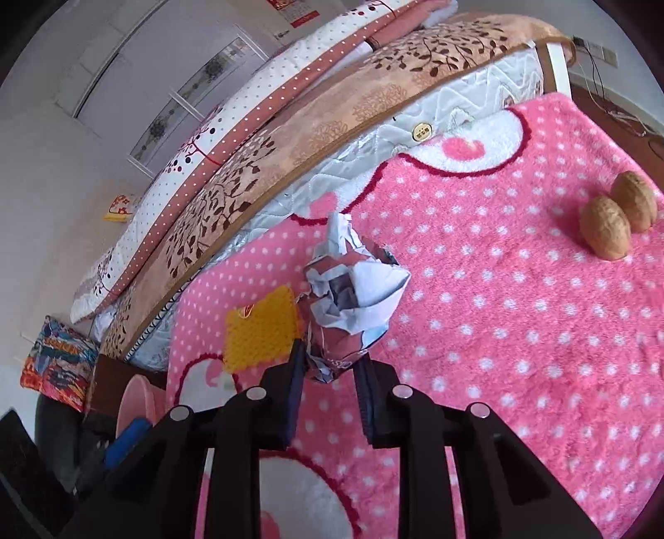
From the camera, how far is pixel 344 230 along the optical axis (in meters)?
0.097

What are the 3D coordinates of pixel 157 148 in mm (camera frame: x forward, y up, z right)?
(1949, 1388, -1801)

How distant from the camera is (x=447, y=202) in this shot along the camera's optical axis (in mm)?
160

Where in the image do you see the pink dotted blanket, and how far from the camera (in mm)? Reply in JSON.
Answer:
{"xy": [498, 311], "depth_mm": 113}

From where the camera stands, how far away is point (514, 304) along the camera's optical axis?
0.357 ft

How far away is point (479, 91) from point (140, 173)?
2.974 meters

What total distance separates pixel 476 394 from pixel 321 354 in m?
0.079

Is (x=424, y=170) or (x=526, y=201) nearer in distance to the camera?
(x=526, y=201)

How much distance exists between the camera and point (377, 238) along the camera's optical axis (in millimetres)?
181

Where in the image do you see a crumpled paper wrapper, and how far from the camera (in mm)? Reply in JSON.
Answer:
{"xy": [352, 298], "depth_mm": 84}

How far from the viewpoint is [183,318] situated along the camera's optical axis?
0.292 metres

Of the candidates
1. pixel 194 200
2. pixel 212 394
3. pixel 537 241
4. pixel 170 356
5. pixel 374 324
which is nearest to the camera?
pixel 374 324

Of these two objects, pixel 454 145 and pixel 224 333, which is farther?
pixel 224 333

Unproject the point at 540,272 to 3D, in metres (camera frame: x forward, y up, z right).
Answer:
(0.105, 0.005, 0.116)

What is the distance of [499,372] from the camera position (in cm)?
9.9

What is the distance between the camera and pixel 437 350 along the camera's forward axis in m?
0.124

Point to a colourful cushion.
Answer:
(58, 365)

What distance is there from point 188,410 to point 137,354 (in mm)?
774

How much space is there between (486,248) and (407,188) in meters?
0.081

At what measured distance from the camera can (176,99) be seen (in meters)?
1.659
